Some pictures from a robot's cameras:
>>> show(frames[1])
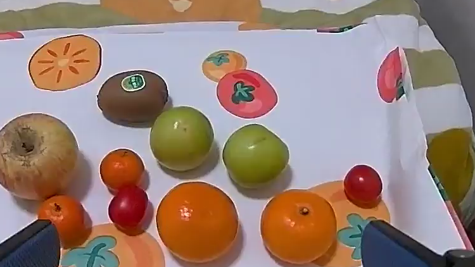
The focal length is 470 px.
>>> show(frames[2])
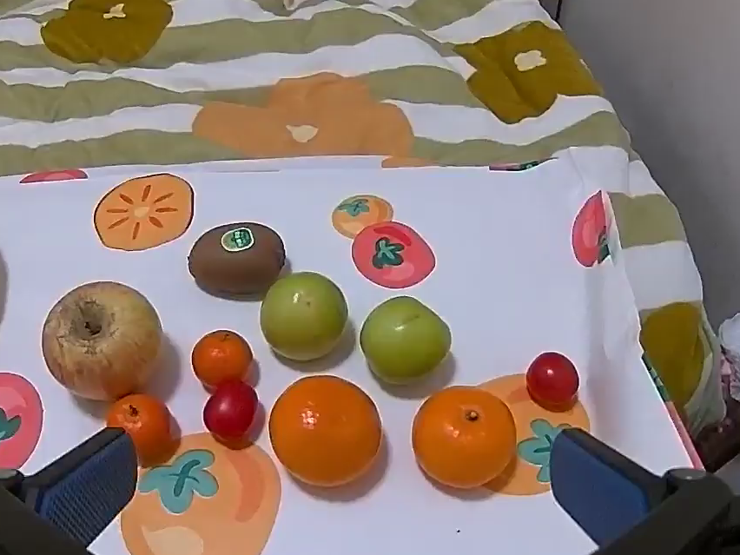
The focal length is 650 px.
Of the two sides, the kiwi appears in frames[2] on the left.
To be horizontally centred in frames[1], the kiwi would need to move right.
